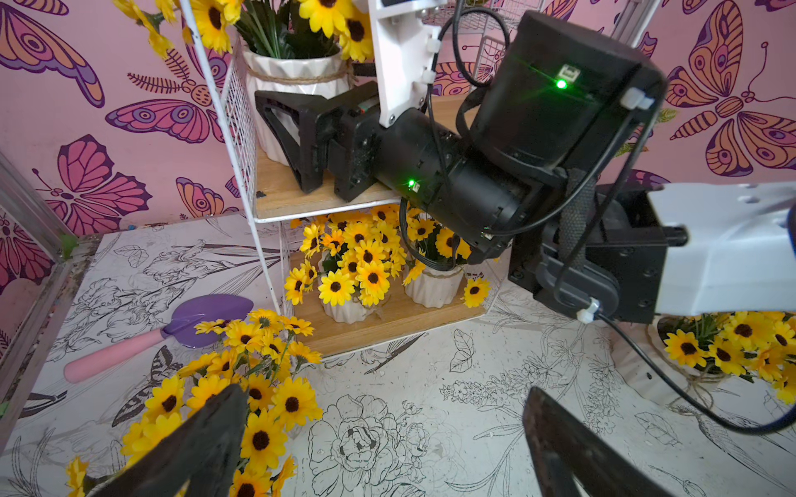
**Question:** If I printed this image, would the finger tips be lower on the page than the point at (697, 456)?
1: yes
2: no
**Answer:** 2

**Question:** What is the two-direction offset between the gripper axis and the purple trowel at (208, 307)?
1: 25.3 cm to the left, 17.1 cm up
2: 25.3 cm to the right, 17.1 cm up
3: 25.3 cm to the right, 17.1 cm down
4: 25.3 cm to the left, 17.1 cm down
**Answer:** 4

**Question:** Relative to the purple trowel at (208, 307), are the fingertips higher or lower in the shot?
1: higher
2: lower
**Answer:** 2

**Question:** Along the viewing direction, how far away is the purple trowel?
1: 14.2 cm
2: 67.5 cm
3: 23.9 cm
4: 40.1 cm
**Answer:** 4

